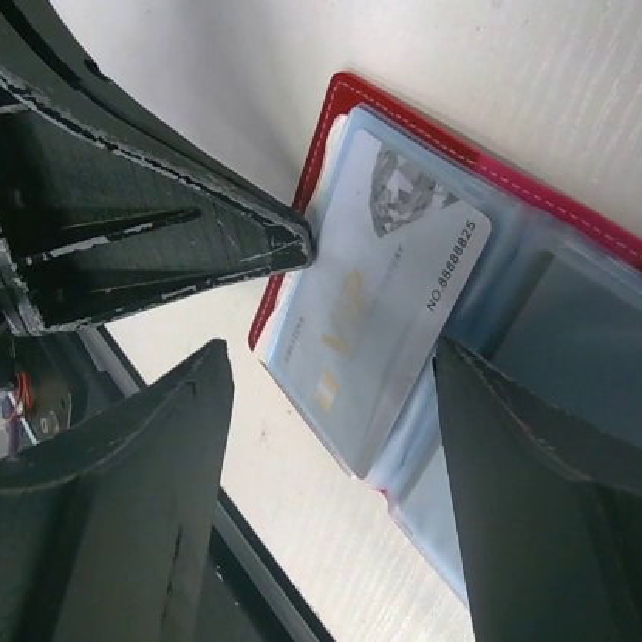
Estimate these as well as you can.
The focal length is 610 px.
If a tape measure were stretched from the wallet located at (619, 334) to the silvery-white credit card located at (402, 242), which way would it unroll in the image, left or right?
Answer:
Left.
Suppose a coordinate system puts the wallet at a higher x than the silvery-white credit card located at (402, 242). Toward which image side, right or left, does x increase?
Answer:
Right.
